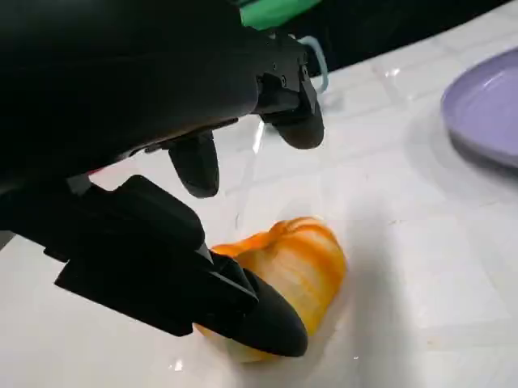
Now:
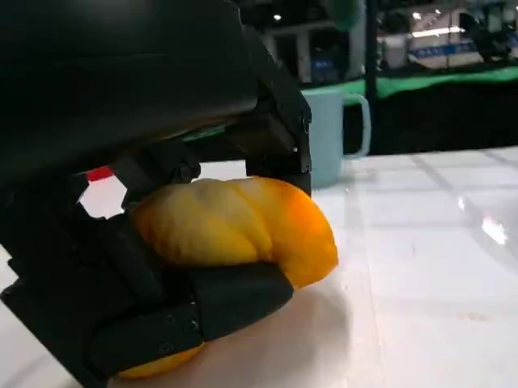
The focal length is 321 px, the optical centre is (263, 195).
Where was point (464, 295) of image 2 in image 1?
[395, 207]
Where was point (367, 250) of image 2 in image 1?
[338, 185]
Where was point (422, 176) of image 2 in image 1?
[378, 90]
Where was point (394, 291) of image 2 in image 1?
[354, 215]
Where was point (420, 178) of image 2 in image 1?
[377, 93]
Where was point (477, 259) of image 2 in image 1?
[407, 175]
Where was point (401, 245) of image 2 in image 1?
[359, 175]
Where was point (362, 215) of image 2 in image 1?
[333, 150]
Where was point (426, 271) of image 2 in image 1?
[374, 194]
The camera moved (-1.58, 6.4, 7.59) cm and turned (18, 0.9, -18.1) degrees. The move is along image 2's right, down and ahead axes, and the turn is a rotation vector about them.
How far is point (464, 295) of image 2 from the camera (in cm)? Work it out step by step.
Same point in image 1: (395, 207)
Lens distortion: small
With the camera's turn undone = (395, 207) rotated by (-18, -0.9, 18.1) degrees = (372, 355)
Shift in x = 372 - 464 = -92 px
Pixels from centre = 372 - 263 = 109 px
Depth = (focal length * move right - pixels from centre * move ahead) / shift = (321 * (-1.58) - 109 * 7.59) / (-92) = (-507.18 - 827.31) / (-92) = -1334.49 / (-92) = 14.5 cm
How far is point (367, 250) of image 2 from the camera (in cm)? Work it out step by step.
Same point in image 1: (338, 185)
Lens distortion: small
With the camera's turn undone = (338, 185) rotated by (-18, -0.9, 18.1) degrees = (319, 311)
Shift in y = 311 - 250 = 61 px
Pixels from centre = 311 - 195 = 116 px
Depth = (focal length * move down - pixels from centre * move ahead) / shift = (321 * 6.4 - 116 * 7.59) / 61 = (2054.4 - 880.44) / 61 = 1173.96 / 61 = 19.2 cm
